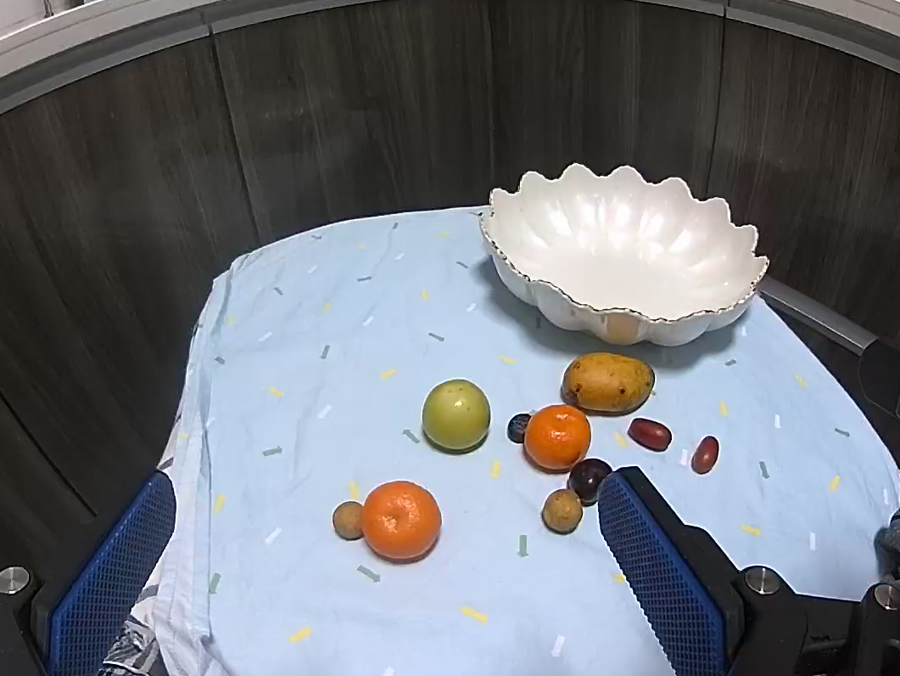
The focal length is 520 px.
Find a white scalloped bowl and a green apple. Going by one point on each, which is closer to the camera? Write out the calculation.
White scalloped bowl: at (621, 256), depth ≈ 52.4 cm
Green apple: at (456, 414), depth ≈ 34.4 cm
Compare the depths: 34.4 < 52.4
Closer: green apple
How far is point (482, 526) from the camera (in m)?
0.309
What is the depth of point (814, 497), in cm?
26.4
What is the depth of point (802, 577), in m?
0.223
